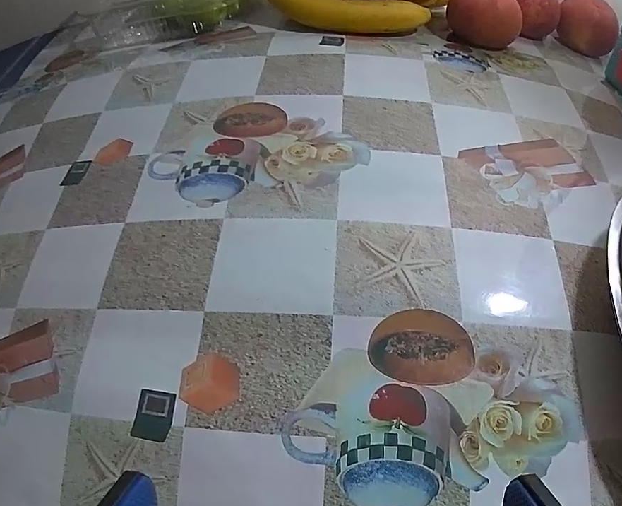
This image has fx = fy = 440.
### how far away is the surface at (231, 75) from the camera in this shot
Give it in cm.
34.5 centimetres

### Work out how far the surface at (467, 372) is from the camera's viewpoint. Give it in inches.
7.8 inches

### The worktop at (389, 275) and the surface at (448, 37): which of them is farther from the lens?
the surface at (448, 37)

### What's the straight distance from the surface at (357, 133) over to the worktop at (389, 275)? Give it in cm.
11.8 centimetres

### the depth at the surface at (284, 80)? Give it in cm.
33.4 centimetres

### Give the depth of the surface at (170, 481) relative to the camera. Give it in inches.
6.7 inches

